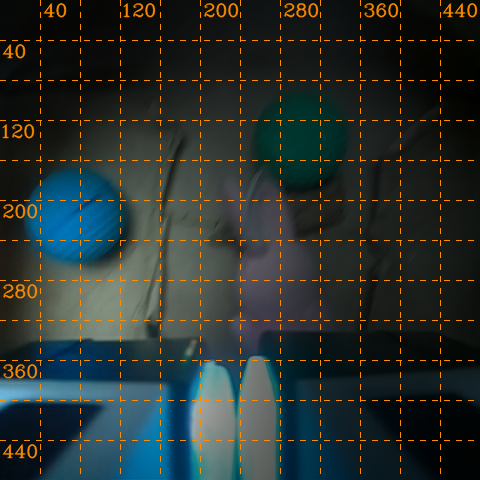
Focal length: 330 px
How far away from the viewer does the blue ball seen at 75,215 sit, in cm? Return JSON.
{"estimate_cm": 13.3}
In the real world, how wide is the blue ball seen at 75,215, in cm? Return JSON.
{"estimate_cm": 4.1}
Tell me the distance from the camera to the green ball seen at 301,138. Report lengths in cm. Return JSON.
{"estimate_cm": 12.7}
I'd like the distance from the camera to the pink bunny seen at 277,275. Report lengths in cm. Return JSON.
{"estimate_cm": 13.2}
